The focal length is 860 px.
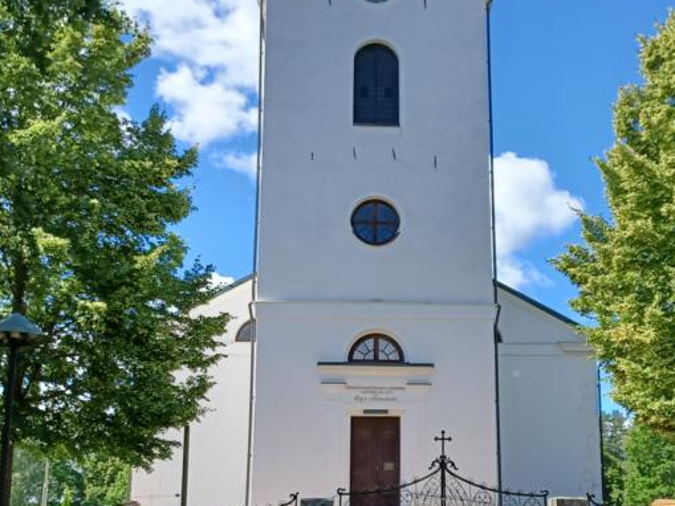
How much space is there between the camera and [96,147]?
1612cm

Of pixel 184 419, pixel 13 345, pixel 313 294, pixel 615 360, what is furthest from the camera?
pixel 313 294

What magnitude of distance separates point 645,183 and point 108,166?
11.2 m

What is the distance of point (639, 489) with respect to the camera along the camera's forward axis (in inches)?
1760

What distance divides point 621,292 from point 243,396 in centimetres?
1153

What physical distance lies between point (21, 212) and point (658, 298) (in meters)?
12.5

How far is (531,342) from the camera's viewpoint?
2541 cm

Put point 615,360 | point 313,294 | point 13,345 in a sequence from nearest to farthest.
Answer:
point 13,345 → point 615,360 → point 313,294

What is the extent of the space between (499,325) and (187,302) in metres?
12.1

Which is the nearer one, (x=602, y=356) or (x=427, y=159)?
(x=602, y=356)

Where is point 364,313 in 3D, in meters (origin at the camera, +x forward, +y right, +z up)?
(22.48, 0.73, -1.59)

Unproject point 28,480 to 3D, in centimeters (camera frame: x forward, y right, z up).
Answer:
(7714, -2686, -2002)

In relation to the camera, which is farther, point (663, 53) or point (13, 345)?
point (663, 53)

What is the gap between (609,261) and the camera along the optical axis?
19.6 meters

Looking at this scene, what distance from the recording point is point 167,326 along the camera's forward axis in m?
15.9

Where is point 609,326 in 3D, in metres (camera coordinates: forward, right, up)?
(19.11, 6.22, -1.68)

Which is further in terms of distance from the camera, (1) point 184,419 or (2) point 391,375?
(2) point 391,375

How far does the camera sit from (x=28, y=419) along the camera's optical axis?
49.3 ft

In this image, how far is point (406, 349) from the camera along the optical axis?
22398 millimetres

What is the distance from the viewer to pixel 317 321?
22389 mm

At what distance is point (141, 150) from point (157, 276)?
8.79 ft

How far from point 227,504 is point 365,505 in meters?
4.68

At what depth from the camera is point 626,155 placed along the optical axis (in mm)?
19264
